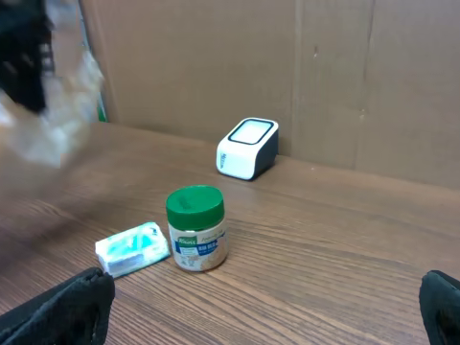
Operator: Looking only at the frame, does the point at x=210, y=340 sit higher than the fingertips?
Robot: no
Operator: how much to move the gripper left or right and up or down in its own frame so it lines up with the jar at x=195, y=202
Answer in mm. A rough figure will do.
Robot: left 90 / down 109
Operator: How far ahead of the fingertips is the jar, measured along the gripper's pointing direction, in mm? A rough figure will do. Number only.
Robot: 235
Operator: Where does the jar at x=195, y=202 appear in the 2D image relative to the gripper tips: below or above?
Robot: above
